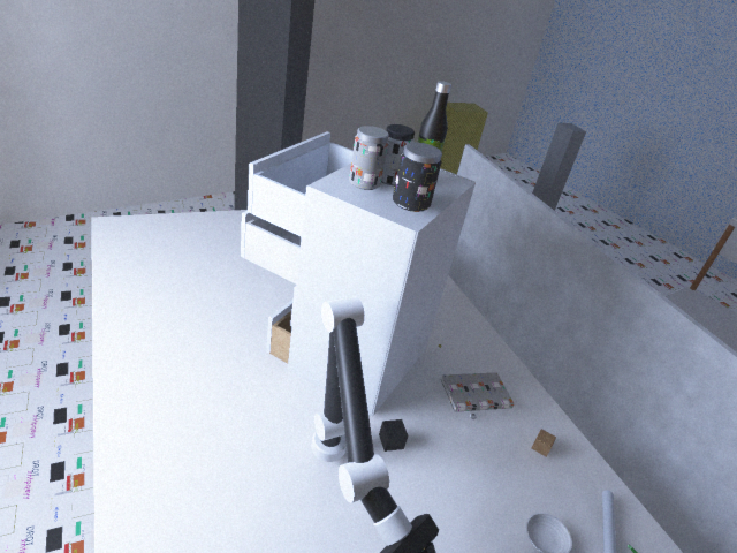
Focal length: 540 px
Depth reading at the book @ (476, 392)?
4.9 ft.
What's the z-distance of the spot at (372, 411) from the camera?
4.5 ft.
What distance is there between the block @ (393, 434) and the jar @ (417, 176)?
2.0 ft.
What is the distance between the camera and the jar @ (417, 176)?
3.6 ft.
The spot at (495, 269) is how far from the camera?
7.5 ft.
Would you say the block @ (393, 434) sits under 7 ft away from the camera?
Yes.
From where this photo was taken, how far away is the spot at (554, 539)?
3.9 ft.
